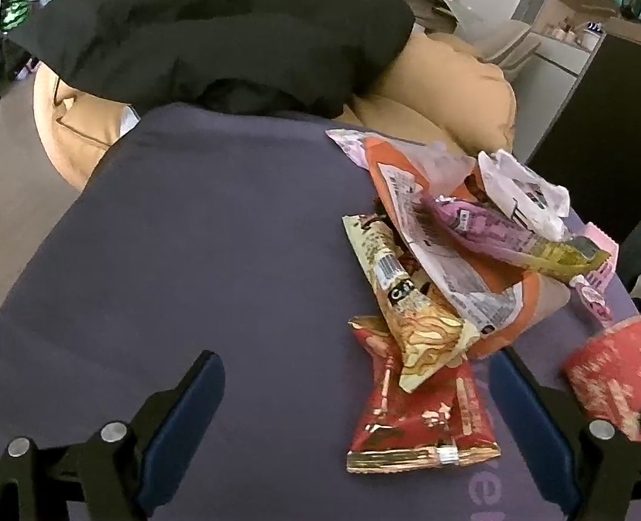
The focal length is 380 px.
How far does the camera sit from point (389, 75), in meters? 0.593
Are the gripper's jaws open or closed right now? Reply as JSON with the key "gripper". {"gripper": "open"}
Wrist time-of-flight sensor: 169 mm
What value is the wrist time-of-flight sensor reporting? 169 mm
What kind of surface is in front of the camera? It is a surface covered in dark grey-purple fabric.
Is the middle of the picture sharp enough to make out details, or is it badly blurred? Sharp enough to make out details
Of point (286, 506) and point (77, 224), which sits deeper in the scene? point (77, 224)
Which sits closer to the camera, point (235, 229) or the red wrapper located at (420, 418), in this frame? red wrapper located at (420, 418)
